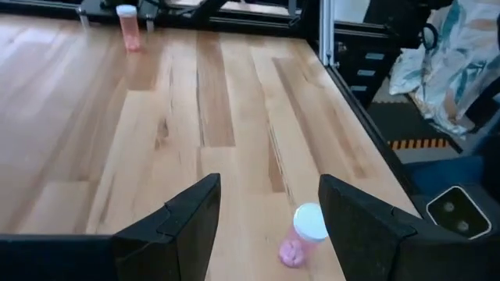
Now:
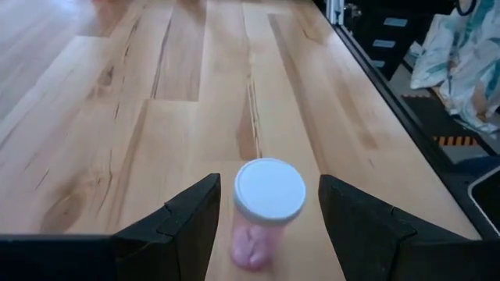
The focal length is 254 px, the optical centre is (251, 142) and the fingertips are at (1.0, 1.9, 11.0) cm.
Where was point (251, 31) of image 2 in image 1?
[262, 77]
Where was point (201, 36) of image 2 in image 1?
[224, 84]
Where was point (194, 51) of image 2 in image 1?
[223, 100]
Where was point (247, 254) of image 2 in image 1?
[291, 257]
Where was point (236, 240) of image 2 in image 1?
[284, 250]
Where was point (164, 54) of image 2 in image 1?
[200, 104]
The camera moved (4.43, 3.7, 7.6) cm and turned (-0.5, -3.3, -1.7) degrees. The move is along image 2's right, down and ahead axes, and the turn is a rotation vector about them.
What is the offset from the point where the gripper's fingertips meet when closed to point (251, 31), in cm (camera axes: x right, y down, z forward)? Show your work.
Same point in image 1: (262, 77)
Lens distortion: small
With the camera's turn undone = (262, 77) rotated by (0.5, 3.3, 1.7) degrees = (279, 75)
Shift in y = 75 − 31 = 44 px
Pixels from centre = 75 − 142 = -67 px
Depth = (focal length × move down − pixels from centre × move ahead) / shift = (254 × 3.7 − (-67) × 7.6) / 44 = (939.8 − (-509.2)) / 44 = 1449 / 44 = 32.9 cm
Right of the camera ≈ -0.1 cm
Down from the camera ≈ -14.6 cm
Offset = (right, down, depth) − fingertips = (-0.1, -14.6, 32.9) − (1.0, 1.9, 11.0) = (-1.1, -16.5, 21.9) cm
Between the fingers? no
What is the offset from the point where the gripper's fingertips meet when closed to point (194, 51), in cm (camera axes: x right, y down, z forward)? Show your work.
Same point in image 1: (223, 100)
Lens distortion: small
With the camera's turn undone = (223, 100) rotated by (0.5, 3.3, 1.7) degrees = (239, 97)
Shift in y = 97 − 51 = 46 px
Pixels from centre = 97 − 142 = -45 px
Depth = (focal length × move down − pixels from centre × move ahead) / shift = (254 × 3.7 − (-45) × 7.6) / 46 = (939.8 − (-342)) / 46 = 1281.8 / 46 = 27.9 cm
Right of the camera = (x − centre x) × depth / focal length = (194 − 251) × 27.9 / 254 = -6.3 cm
Down from the camera = (y − centre y) × depth / focal length = (51 − 142) × 27.9 / 254 = -10.0 cm
Offset = (right, down, depth) − fingertips = (-6.3, -10.0, 27.9) − (1.0, 1.9, 11.0) = (-7.3, -11.9, 16.9) cm
Between the fingers? no
